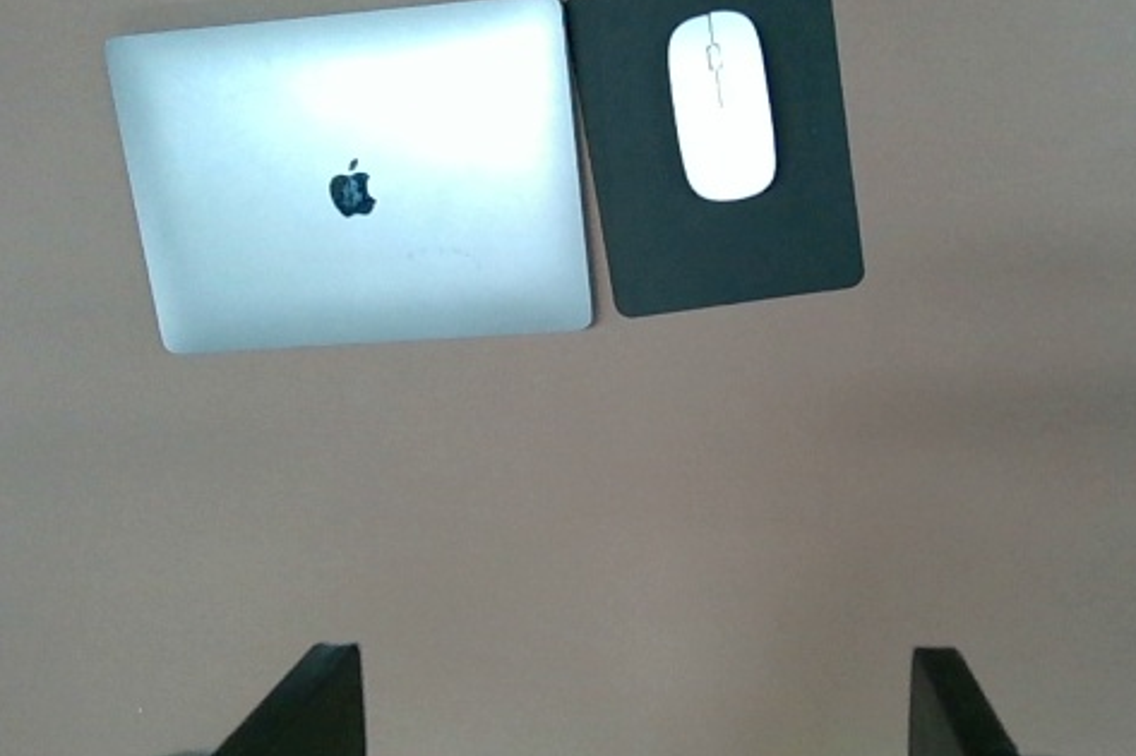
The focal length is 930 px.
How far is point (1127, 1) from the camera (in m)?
0.554
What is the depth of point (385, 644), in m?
0.681
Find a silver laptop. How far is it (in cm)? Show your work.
Pixel: (354, 176)
Opposite edges: (136, 204), (578, 159)
Size in pixels = sqrt((578 - 136)**2 + (204 - 159)**2) = 444 px
True size ~ 30.4 cm
Distance from the camera = focal length * true size / size in pixels = 930 * 30.4 / 444 = 63.7 cm
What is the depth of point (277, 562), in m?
0.673
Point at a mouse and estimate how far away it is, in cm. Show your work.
Pixel: (721, 104)
Opposite edges: (708, 12), (735, 199)
Size in pixels = sqrt((735 - 708)**2 + (199 - 12)**2) = 189 px
True size ~ 11.4 cm
Distance from the camera = focal length * true size / size in pixels = 930 * 11.4 / 189 = 56.1 cm
